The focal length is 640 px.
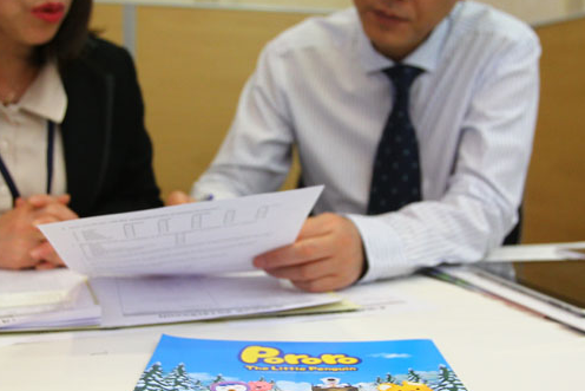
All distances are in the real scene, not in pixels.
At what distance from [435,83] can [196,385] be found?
893mm

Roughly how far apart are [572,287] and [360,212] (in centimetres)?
54

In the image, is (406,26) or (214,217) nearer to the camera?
(214,217)

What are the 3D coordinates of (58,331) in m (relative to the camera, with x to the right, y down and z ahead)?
(-0.22, 0.13, 0.61)

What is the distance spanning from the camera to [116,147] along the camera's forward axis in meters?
1.21

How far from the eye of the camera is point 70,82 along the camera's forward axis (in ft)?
3.88

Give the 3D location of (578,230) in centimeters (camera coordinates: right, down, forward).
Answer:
(81, 10, 183)

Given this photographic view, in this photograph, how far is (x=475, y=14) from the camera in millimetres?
1252

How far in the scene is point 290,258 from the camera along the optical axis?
2.38 feet

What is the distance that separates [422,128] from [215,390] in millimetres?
877

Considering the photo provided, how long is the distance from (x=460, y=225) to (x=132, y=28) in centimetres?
134

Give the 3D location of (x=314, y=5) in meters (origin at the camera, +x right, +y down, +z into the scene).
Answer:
(0.14, -1.25, 4.25)

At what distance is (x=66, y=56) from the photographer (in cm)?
119

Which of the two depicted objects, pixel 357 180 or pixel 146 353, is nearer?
pixel 146 353

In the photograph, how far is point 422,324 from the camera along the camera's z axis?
65cm

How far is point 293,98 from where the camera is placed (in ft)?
4.21

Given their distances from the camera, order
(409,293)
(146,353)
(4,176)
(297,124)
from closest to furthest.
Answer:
(146,353) < (409,293) < (4,176) < (297,124)

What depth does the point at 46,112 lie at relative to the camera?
43.8 inches

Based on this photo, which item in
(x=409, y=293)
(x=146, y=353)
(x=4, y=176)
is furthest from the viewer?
(x=4, y=176)

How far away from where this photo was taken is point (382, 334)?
62cm

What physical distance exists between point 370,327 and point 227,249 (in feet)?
0.56

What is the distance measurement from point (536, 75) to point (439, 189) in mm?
270

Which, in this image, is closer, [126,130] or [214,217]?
[214,217]
